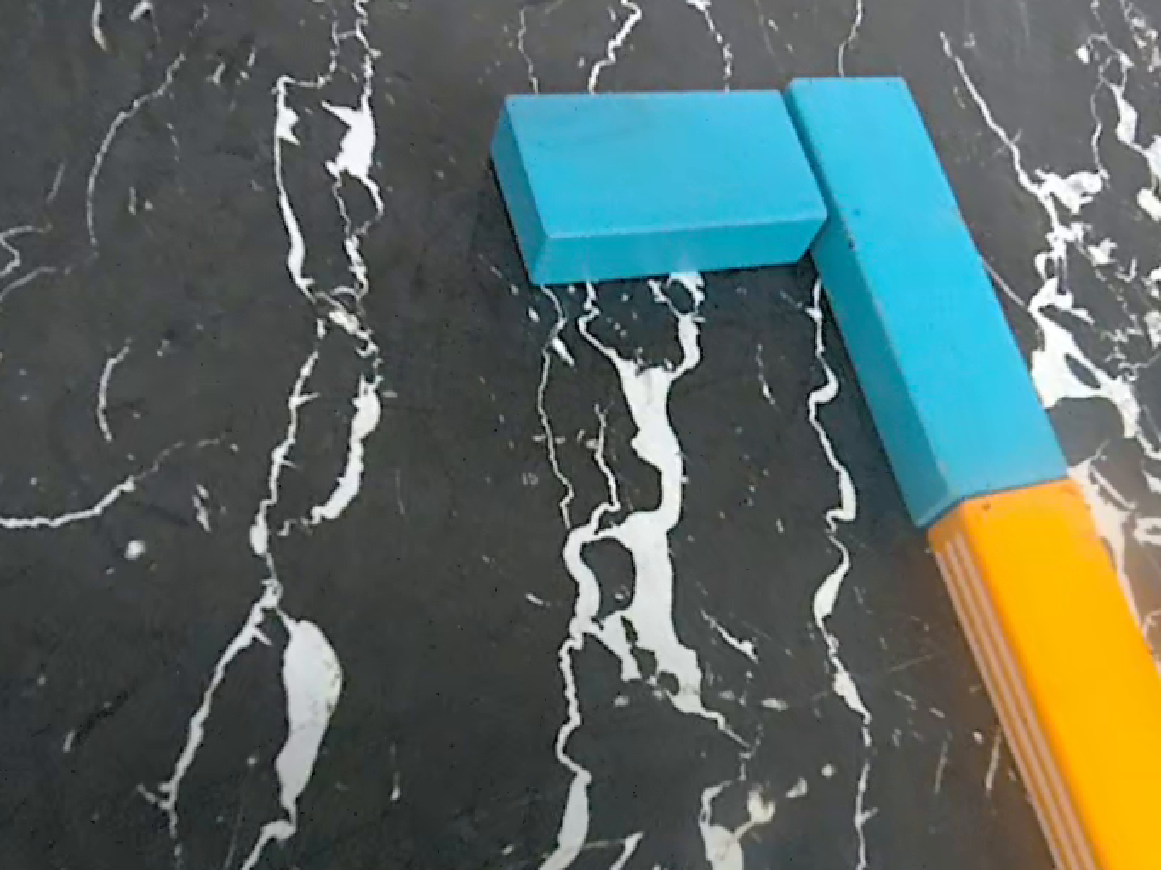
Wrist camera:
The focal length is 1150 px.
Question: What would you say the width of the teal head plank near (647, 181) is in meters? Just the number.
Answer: 0.033

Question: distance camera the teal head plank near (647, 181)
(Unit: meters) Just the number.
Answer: 0.213

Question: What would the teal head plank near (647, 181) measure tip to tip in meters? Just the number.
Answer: 0.061

